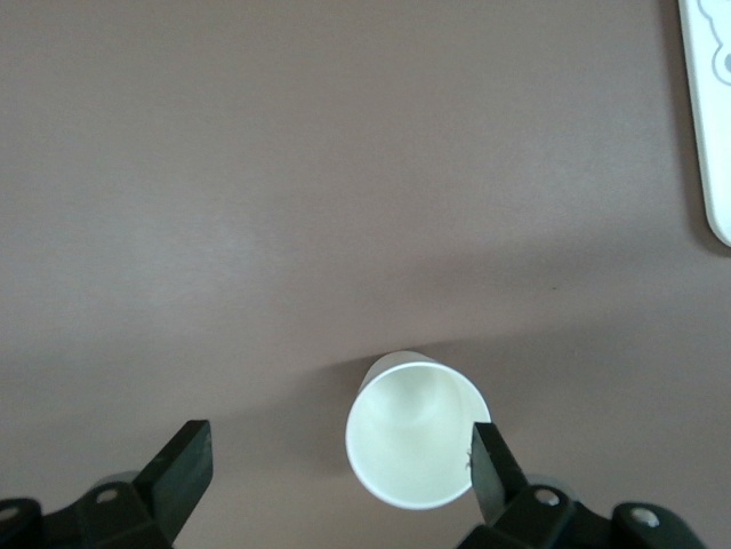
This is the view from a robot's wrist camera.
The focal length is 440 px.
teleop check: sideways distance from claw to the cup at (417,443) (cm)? right by 4.1
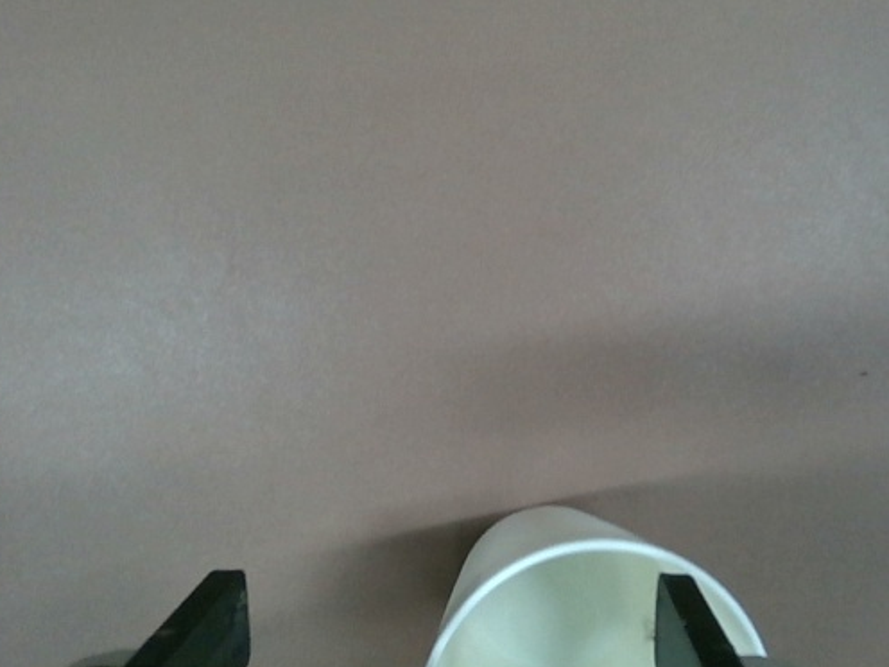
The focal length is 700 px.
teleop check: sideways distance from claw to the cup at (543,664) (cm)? right by 2.6
